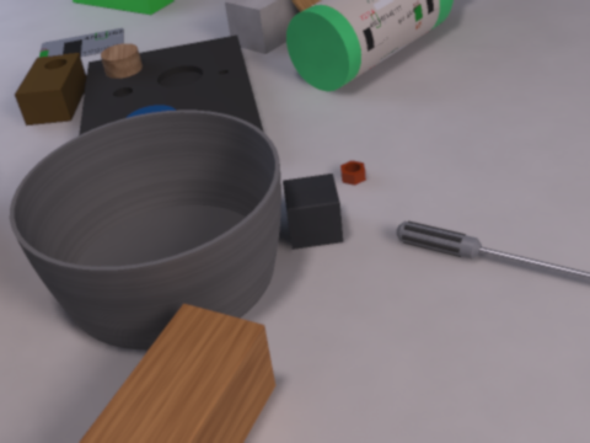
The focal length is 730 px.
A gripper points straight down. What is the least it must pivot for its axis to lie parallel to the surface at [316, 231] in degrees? 0
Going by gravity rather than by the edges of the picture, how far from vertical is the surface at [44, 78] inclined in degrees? 90
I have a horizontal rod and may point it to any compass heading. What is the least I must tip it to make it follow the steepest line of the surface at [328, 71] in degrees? 90
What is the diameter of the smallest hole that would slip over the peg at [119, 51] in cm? 3.3
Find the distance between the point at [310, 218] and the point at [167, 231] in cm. 9.9
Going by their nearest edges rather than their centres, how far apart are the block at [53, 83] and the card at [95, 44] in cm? 5.5
